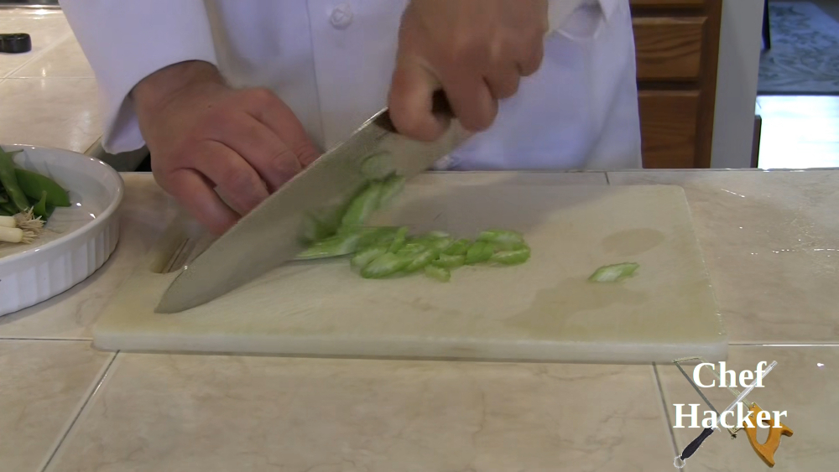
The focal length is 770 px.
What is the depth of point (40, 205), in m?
0.782
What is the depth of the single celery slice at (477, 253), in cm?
71.7
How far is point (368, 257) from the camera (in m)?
0.715
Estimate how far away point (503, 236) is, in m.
0.740
